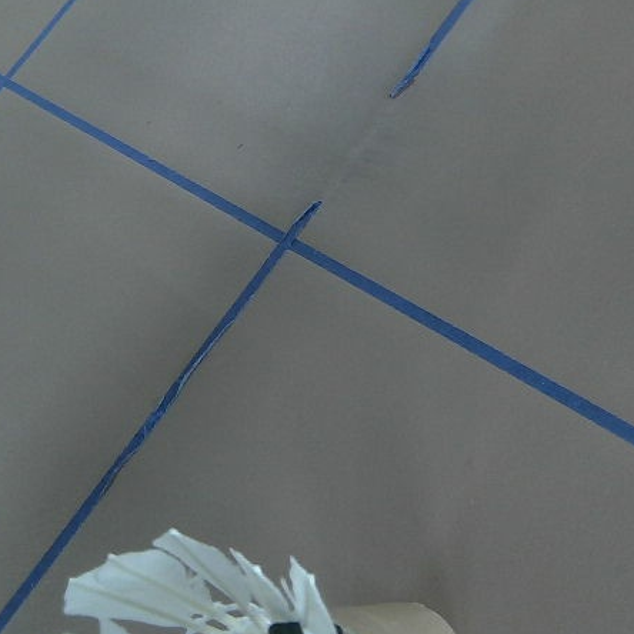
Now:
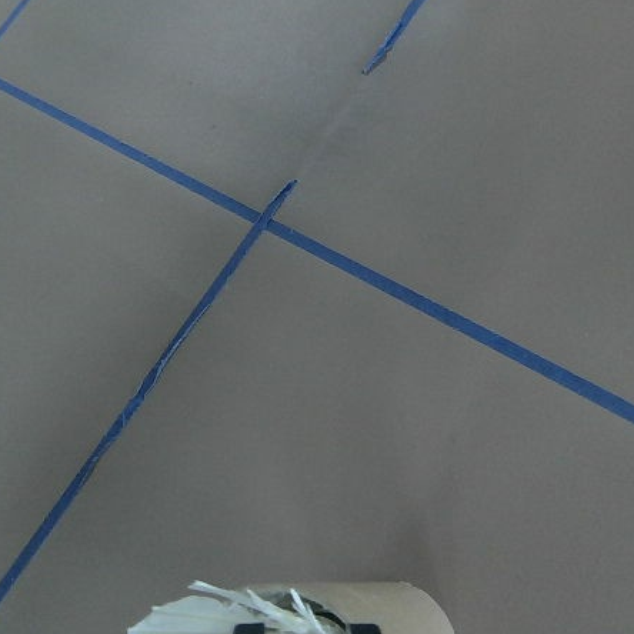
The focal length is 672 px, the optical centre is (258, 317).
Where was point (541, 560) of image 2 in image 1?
[555, 587]
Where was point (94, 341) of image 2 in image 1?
[118, 354]
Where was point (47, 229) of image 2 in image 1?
[75, 241]
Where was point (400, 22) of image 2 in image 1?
[427, 48]
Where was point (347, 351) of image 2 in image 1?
[367, 373]
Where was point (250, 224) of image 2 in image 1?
[274, 243]
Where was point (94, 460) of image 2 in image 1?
[115, 471]
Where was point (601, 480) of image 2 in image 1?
[617, 510]
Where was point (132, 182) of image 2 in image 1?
[159, 197]
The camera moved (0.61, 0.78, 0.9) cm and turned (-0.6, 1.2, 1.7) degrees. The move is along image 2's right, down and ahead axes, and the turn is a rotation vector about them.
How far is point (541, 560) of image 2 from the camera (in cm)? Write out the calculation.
In image 1: (555, 587)
Lens distortion: small
Without the rotation = (555, 587) rotated by (0.6, -1.2, -1.7) degrees = (545, 568)
Parallax in y = 568 − 560 = 8 px, too small to triangulate
Estimated depth ≈ 37.1 cm
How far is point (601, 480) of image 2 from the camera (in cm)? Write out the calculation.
In image 1: (617, 510)
Lens distortion: small
Without the rotation = (617, 510) rotated by (0.6, -1.2, -1.7) degrees = (603, 490)
Parallax in y = 490 − 480 = 10 px
Pixels from centre = 490 − 317 = 173 px
Depth = (focal length × move down − pixels from centre × move ahead) / parallax = (672 × 0.78 − 173 × 0.9) / 10 = (524.16 − 155.7) / 10 = 368.46 / 10 = 36.8 cm
